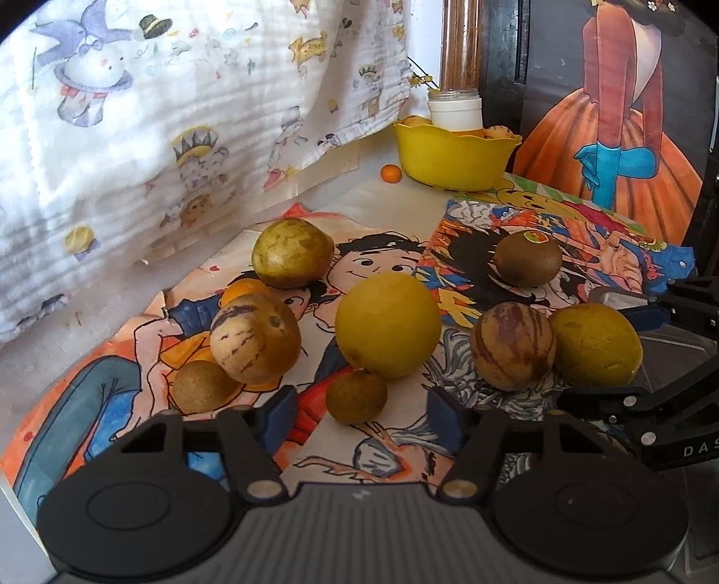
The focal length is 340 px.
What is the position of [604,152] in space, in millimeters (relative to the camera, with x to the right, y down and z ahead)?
(632, -416, 627)

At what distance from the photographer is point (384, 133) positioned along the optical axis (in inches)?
19.71

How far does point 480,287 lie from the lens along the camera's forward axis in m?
0.269

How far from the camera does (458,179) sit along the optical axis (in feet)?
1.478

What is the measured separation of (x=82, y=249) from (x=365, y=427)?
0.164 m

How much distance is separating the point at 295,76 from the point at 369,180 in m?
0.305

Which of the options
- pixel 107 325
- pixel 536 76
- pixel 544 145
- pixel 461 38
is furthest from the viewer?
pixel 544 145

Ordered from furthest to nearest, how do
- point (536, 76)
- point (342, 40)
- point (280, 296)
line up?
point (536, 76), point (342, 40), point (280, 296)

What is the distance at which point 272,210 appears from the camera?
32.5 cm

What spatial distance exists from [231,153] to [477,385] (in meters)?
0.206

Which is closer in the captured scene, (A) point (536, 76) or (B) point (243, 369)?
(B) point (243, 369)

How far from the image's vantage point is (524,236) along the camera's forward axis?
251 millimetres

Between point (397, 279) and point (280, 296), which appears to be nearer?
point (397, 279)

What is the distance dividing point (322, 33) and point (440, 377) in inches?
11.19

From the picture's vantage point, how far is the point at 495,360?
0.160 metres

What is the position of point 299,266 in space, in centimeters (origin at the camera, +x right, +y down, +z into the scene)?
(-4.4, -3.2, 22.7)

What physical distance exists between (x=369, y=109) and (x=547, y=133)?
581mm

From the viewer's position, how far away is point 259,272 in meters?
0.229

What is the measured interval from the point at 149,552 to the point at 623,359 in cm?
21.8

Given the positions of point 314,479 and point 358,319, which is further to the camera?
point 358,319

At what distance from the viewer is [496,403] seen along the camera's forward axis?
0.557 feet

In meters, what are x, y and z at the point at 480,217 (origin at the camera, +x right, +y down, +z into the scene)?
(0.151, -0.121, 0.398)

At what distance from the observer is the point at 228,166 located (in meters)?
0.188
